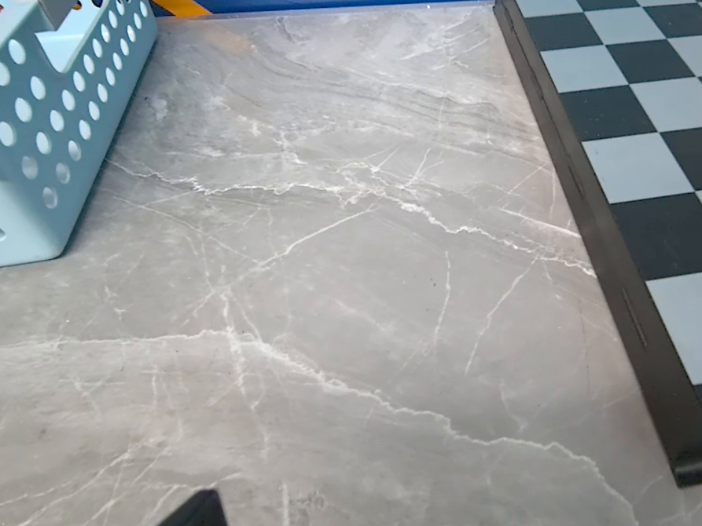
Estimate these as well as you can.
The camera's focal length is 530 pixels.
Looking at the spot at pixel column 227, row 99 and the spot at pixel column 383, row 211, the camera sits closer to the spot at pixel column 383, row 211.
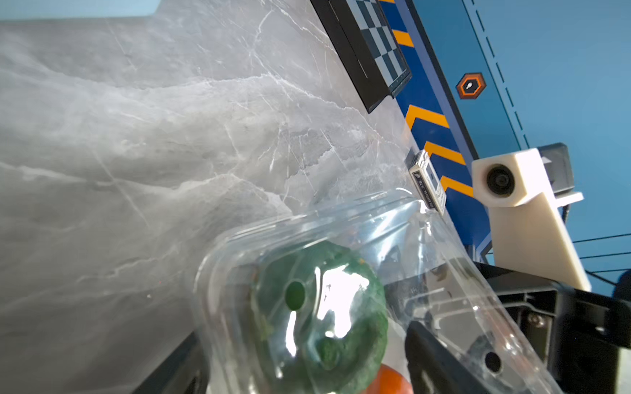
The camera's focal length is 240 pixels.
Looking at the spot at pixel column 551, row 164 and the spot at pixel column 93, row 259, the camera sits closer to the spot at pixel column 93, row 259.
